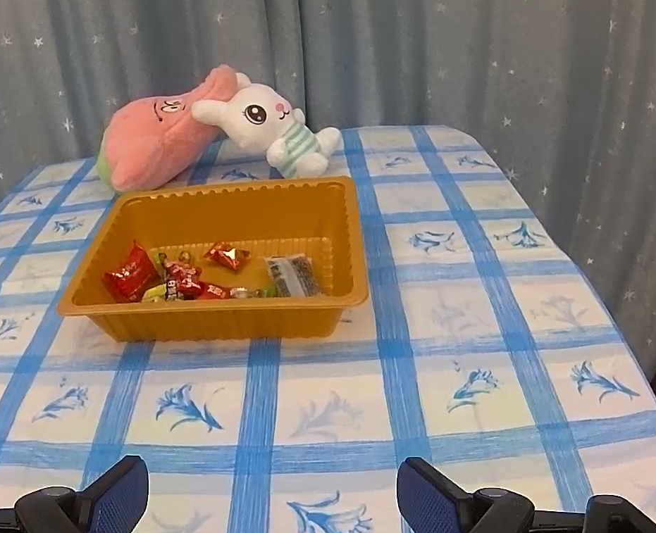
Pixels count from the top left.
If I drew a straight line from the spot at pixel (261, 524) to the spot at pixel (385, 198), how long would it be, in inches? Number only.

18.3

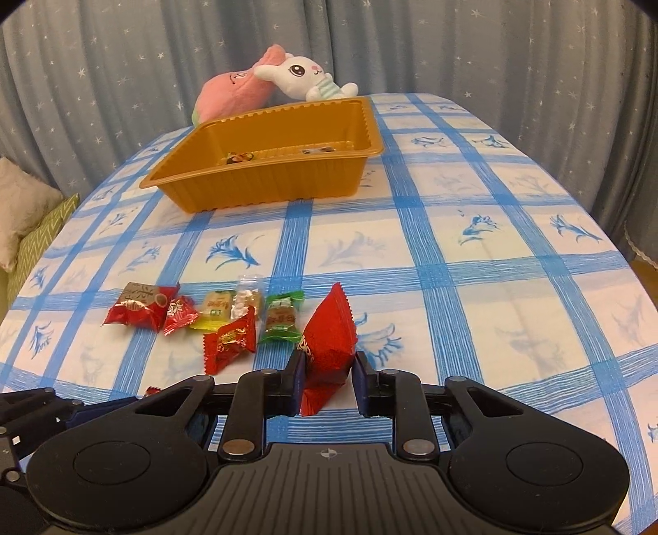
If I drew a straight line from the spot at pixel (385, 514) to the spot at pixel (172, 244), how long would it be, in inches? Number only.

13.2

